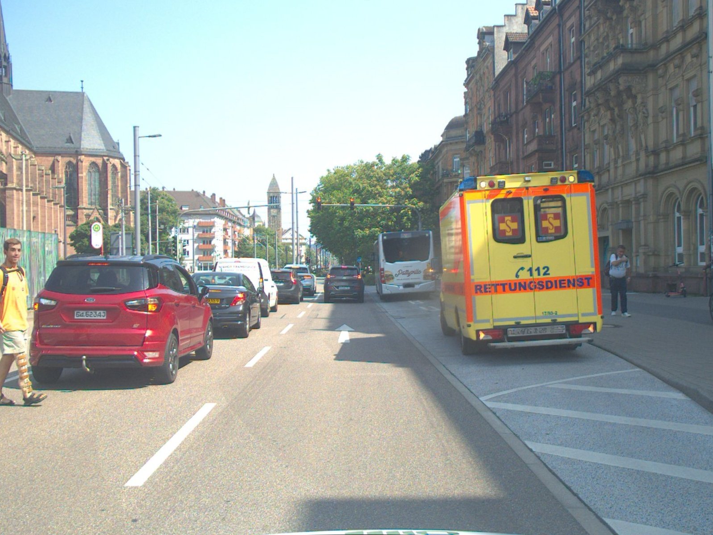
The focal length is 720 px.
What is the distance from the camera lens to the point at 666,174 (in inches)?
1146

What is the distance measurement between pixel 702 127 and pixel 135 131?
28.0 m

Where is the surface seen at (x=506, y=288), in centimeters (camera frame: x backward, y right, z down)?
(-1101, 231, 30)

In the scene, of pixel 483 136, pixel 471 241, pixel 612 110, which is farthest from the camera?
pixel 483 136

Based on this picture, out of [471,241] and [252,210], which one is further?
[252,210]

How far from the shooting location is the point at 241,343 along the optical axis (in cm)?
1454

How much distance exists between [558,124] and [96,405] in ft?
128

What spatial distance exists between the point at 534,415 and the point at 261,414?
2.78 metres

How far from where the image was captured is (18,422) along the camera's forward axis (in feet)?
22.9

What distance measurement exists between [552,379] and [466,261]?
2.44 meters

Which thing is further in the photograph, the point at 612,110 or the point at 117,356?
the point at 612,110

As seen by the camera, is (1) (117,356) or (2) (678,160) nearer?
(1) (117,356)

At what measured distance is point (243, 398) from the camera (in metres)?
8.29

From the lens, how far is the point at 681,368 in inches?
360

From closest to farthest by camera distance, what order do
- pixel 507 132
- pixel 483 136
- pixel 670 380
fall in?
pixel 670 380, pixel 507 132, pixel 483 136

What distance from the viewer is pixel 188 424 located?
271 inches

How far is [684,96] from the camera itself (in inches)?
1095

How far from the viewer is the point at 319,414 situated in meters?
7.38

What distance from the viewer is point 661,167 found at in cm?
2918

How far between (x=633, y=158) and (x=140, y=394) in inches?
1106

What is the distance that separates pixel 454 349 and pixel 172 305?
18.8 feet

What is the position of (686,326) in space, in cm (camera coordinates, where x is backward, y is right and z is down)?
(-1524, 702, 120)

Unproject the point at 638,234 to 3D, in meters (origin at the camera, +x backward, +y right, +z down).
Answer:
(-31.61, 12.44, -1.39)
